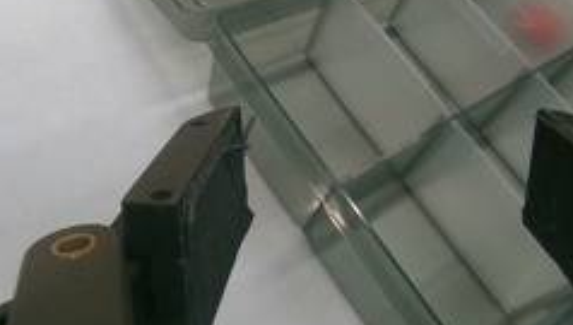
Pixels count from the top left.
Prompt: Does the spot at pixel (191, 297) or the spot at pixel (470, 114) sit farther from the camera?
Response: Ranking the spot at pixel (191, 297) and the spot at pixel (470, 114) by depth, the farther comes out as the spot at pixel (470, 114).

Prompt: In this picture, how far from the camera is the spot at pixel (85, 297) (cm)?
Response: The distance from the camera to the spot at pixel (85, 297) is 6.4cm.

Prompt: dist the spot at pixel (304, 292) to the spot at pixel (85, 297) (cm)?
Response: Straight-line distance, the spot at pixel (304, 292) to the spot at pixel (85, 297): 11.3cm.

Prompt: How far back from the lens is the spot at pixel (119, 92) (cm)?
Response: From the lens, the spot at pixel (119, 92) is about 19.0cm away.

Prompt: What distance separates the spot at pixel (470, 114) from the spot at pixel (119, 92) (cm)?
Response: As the crow flies, the spot at pixel (470, 114) to the spot at pixel (119, 92) is 12.5cm.

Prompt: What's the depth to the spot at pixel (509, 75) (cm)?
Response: The spot at pixel (509, 75) lies at roughly 19.4cm from the camera.

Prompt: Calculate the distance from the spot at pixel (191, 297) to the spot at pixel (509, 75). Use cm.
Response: The estimated distance from the spot at pixel (509, 75) to the spot at pixel (191, 297) is 16.3cm.

